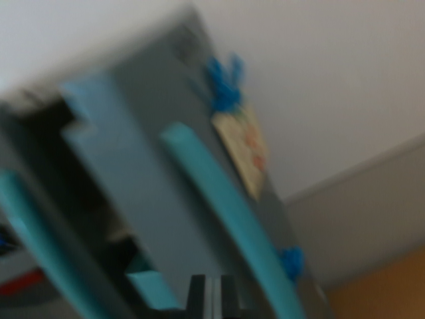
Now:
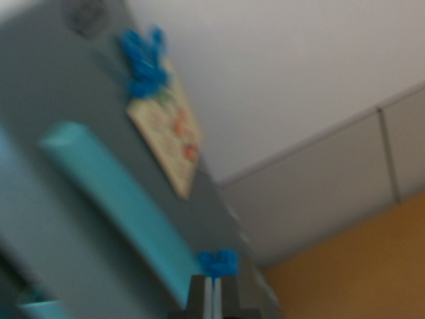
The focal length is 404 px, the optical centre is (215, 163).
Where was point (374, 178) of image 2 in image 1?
out of view
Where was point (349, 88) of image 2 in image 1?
[408, 130]
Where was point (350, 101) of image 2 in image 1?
[409, 141]
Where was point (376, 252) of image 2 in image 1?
out of view
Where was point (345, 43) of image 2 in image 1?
[405, 88]
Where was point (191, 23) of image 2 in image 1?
[265, 69]
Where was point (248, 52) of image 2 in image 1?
[314, 94]
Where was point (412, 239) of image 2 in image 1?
out of view
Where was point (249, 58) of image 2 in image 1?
[315, 99]
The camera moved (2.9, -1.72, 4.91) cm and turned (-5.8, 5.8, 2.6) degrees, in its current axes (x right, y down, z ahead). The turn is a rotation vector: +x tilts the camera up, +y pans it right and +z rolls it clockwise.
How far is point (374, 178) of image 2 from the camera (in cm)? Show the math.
Match in image 1: out of view, so can't triangulate
Depth by eye: about 54.5 cm
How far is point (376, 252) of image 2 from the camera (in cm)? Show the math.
Match in image 1: out of view, so can't triangulate
Depth by eye: about 51.7 cm
